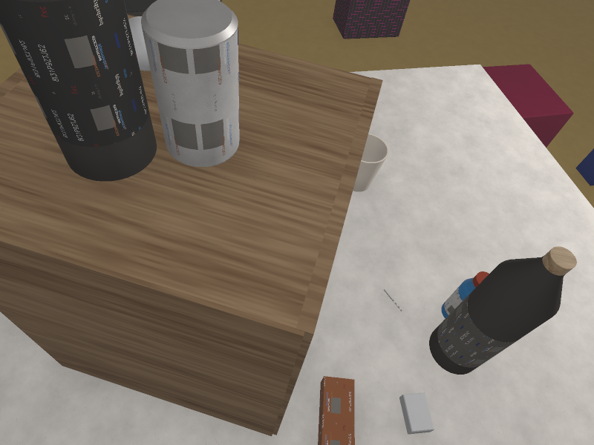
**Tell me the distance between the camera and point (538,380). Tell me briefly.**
Roughly 71.7 centimetres from the viewpoint.

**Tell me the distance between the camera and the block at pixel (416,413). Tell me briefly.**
Roughly 64.5 centimetres from the viewpoint.

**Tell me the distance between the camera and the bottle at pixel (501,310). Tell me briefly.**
Roughly 53.8 centimetres from the viewpoint.

